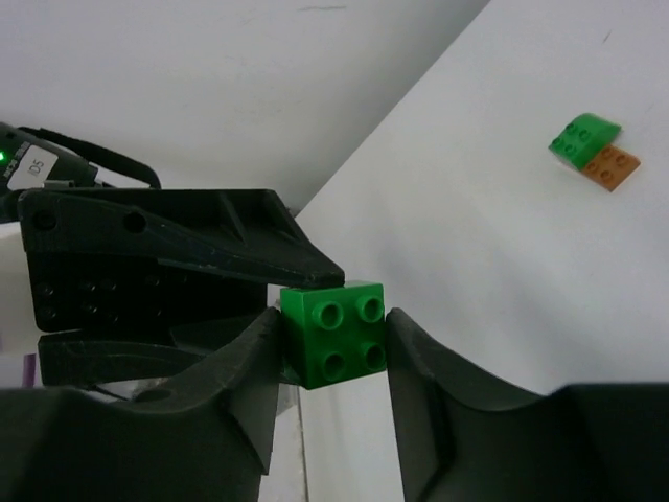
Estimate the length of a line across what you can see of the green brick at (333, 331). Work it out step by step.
Actual size ≈ 3.0 cm
Opposite edges: (331, 288), (337, 382)
Size in pixels = sqrt((337 - 331)^2 + (382 - 288)^2) = 94 px
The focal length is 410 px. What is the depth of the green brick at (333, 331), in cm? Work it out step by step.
Depth = focal length * actual size / size in pixels = 410 * 3.0 / 94 = 13.1 cm
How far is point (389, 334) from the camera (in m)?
0.13
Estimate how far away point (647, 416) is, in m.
0.03
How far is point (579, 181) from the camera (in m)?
0.37
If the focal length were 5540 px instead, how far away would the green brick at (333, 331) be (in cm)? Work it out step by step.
Depth = focal length * actual size / size in pixels = 5540 * 3.0 / 94 = 176.8 cm
